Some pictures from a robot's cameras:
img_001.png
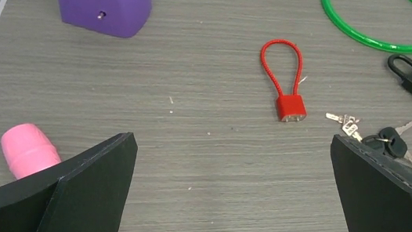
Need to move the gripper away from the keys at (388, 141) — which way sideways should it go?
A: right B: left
B
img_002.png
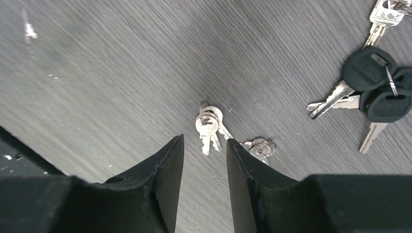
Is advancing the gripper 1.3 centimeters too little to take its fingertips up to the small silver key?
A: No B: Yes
B
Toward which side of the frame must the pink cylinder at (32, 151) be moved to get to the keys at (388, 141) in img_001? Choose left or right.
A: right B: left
A
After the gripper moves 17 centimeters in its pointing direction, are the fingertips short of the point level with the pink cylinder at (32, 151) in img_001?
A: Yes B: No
B
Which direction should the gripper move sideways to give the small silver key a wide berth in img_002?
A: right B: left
B
